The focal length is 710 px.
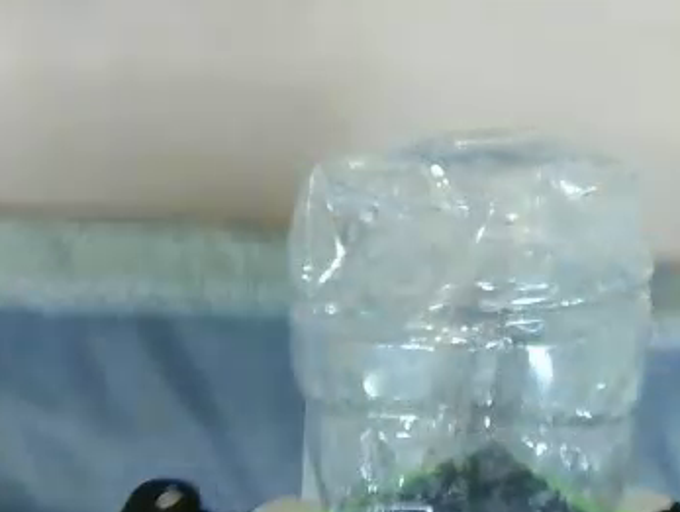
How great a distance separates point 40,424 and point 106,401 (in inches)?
1.65

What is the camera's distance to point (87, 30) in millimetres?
296

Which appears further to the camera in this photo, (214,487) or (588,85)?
(214,487)

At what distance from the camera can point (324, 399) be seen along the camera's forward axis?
121 millimetres

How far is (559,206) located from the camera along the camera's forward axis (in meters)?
0.118

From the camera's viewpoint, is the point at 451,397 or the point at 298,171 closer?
the point at 451,397

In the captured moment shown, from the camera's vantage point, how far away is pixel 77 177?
31.5cm

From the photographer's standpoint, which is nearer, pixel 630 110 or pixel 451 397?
pixel 451 397

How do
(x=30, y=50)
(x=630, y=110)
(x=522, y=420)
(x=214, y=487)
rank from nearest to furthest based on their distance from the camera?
(x=522, y=420), (x=30, y=50), (x=630, y=110), (x=214, y=487)

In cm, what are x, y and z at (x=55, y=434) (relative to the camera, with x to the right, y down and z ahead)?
(-15.0, 9.2, 34.4)

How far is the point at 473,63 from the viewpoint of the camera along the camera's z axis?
1.022ft

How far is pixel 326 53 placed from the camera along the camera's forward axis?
1.005 feet

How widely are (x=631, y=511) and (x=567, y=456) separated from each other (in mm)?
17

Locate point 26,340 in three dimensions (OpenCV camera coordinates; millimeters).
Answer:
(-155, 41, 327)

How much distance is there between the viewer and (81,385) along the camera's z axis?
337 mm

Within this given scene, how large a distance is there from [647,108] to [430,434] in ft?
0.877

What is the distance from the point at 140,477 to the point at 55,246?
0.460ft

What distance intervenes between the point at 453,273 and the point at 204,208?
22.3 centimetres

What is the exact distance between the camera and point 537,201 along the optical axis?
0.118 meters

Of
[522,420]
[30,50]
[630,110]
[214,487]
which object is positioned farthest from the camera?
[214,487]

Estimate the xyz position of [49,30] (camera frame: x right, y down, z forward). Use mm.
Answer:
(-133, -100, 294)

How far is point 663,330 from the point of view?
267mm

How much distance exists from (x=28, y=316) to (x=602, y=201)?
0.941 ft
